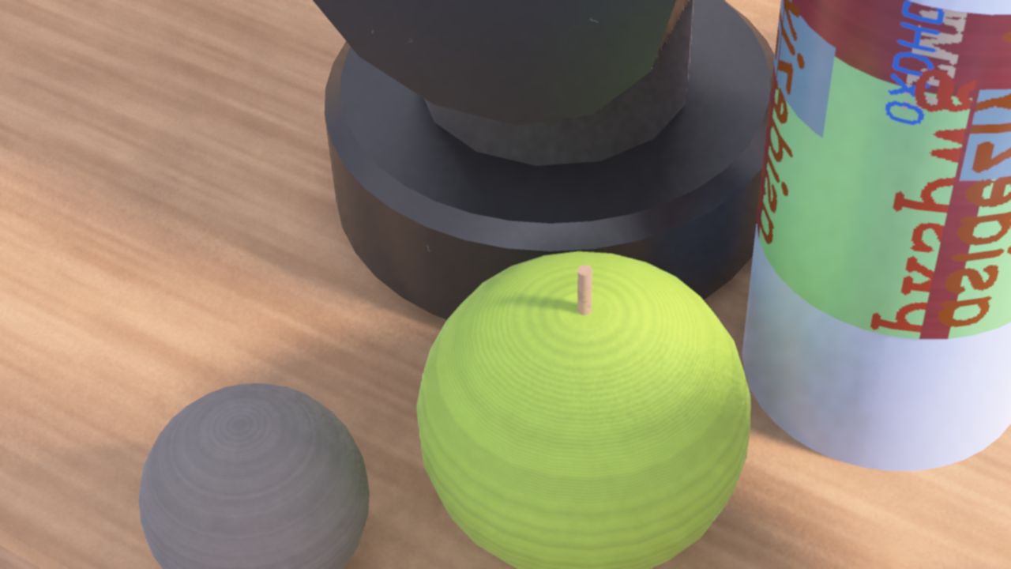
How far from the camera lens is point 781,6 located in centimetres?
30.0

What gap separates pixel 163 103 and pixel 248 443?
15.8cm

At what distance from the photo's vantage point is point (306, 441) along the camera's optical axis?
1.000 feet

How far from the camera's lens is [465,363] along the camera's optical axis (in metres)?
0.302

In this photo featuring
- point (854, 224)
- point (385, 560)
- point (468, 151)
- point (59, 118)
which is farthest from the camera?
point (59, 118)

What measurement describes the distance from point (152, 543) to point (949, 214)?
154mm

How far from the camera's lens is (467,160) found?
14.28 inches

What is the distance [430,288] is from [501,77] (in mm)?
59

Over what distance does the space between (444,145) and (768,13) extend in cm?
12.8

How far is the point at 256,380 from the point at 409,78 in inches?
3.02

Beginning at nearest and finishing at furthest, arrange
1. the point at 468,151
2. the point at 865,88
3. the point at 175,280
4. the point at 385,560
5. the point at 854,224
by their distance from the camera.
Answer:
the point at 865,88 < the point at 854,224 < the point at 385,560 < the point at 468,151 < the point at 175,280

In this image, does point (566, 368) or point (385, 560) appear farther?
point (385, 560)

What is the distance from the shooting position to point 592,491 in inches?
11.47

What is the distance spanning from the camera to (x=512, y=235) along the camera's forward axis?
0.349 meters

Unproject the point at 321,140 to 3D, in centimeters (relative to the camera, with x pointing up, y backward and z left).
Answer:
(3.6, -42.2, 4.6)

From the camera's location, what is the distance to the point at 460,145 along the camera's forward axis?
14.41 inches

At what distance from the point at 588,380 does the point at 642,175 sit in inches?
3.10

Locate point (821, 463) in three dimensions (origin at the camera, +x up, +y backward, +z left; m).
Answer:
(-0.037, -0.348, -0.065)

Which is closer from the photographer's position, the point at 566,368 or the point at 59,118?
the point at 566,368

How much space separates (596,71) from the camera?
0.318 metres

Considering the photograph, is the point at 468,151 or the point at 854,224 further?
the point at 468,151

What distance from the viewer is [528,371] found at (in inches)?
11.58

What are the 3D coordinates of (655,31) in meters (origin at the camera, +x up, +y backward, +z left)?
(0.046, -0.306, -0.027)
